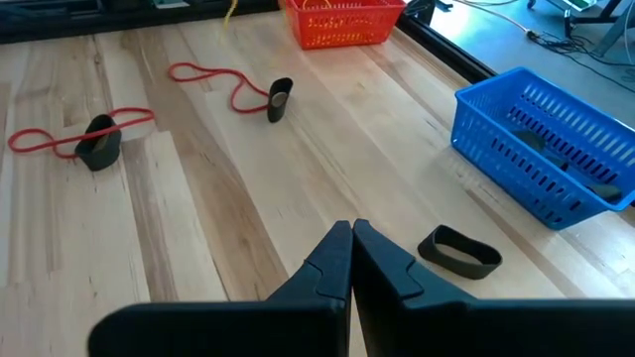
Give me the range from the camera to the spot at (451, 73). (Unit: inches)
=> Roughly 16.8 inches from the viewpoint.
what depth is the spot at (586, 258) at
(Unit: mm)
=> About 260 millimetres from the camera.
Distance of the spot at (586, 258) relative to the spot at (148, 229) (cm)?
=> That's roughly 34.8 centimetres.
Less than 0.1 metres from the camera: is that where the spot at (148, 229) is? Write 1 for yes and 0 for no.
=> 0
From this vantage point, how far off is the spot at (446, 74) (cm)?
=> Estimated at 42.3 centimetres.
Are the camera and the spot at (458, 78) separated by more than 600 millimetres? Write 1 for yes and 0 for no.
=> 0
